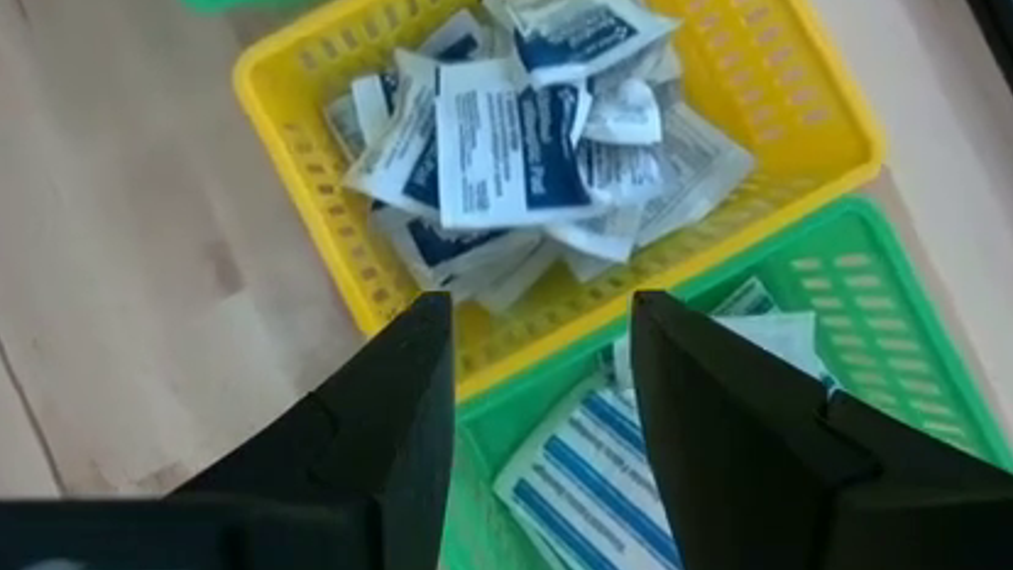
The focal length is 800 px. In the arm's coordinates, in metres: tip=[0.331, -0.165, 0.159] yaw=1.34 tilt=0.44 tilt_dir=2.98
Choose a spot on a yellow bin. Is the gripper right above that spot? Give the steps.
Yellow bin: pixel (781, 33)
Where the gripper would land: (532, 295)
Error right in the image ≈ 0.072 m
Error up in the image ≈ 0.078 m
Image right, in the arm's axes = (cos(yaw), sin(yaw)) = (cos(1.34), sin(1.34)) = (0.229, 0.973)
Image up, in the arm's axes = (-sin(yaw), cos(yaw)) = (-0.973, 0.229)
Move = error right × image right + error up × image up = 0.072 × (0.229, 0.973) + 0.078 × (-0.973, 0.229) = (-0.059, 0.088) m
Target = tip + move = (0.331, -0.165) + (-0.059, 0.088) = (0.272, -0.077) m
Distance to move = √((-0.059)² + 0.088²) = 0.106 m
Lined up (within 0.02 m)? 0.106 ≥ 0.02, so no
